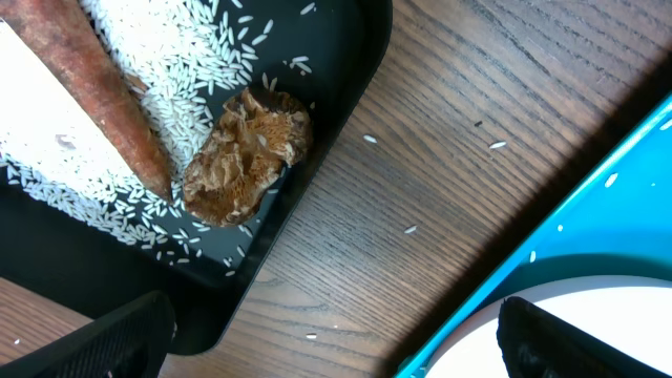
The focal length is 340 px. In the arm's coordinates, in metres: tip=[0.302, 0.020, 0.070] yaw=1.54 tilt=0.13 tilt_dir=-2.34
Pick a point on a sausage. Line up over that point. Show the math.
Sausage: pixel (47, 21)
Going straight down, the gripper lands at: (350, 201)
Error right in the picture ≈ -0.113 m
Error up in the picture ≈ 0.079 m
Picture right, in the arm's axes = (cos(yaw), sin(yaw)) = (cos(1.54), sin(1.54)) = (0.031, 1.000)
Picture up, in the arm's axes = (-sin(yaw), cos(yaw)) = (-1.000, 0.031)
Move = error right × picture right + error up × picture up = -0.113 × (0.031, 1.000) + 0.079 × (-1.000, 0.031) = (-0.083, -0.111) m
Target = tip + move = (0.302, 0.020) + (-0.083, -0.111) = (0.219, -0.091) m
Distance to move = √((-0.083)² + (-0.111)²) = 0.139 m
Lined up to begin with (within 0.02 m)? 0.139 ≥ 0.02, so no
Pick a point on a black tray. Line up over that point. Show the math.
Black tray: pixel (64, 258)
Going straight down, the gripper lands at: (350, 201)
Error right in the picture ≈ -0.144 m
Error up in the picture ≈ -0.029 m
Picture right, in the arm's axes = (cos(yaw), sin(yaw)) = (cos(1.54), sin(1.54)) = (0.031, 1.000)
Picture up, in the arm's axes = (-sin(yaw), cos(yaw)) = (-1.000, 0.031)
Move = error right × picture right + error up × picture up = -0.144 × (0.031, 1.000) + (-0.029) × (-1.000, 0.031) = (0.025, -0.145) m
Target = tip + move = (0.302, 0.020) + (0.025, -0.145) = (0.327, -0.125) m
Distance to move = √(0.025² + (-0.145)²) = 0.147 m
Lined up to begin with (within 0.02 m)? 0.147 ≥ 0.02, so no
